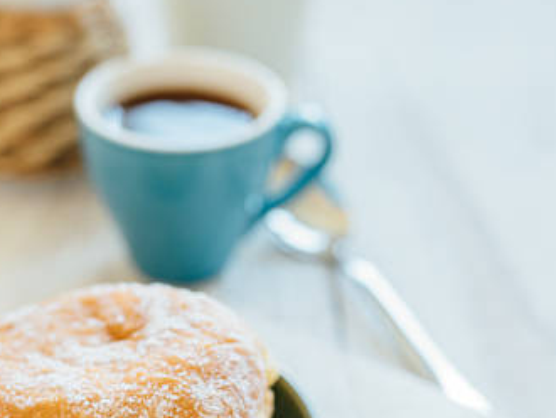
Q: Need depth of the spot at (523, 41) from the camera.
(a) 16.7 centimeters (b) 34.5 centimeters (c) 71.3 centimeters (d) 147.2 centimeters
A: c
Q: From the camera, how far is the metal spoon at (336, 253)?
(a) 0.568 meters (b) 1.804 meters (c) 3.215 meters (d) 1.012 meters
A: a
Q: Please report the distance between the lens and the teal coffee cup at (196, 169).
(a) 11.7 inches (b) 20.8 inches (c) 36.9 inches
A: b
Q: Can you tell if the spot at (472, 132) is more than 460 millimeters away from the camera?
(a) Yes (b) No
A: a
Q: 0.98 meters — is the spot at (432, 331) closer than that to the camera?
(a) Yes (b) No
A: a
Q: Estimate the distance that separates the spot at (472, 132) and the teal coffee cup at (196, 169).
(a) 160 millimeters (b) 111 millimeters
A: a
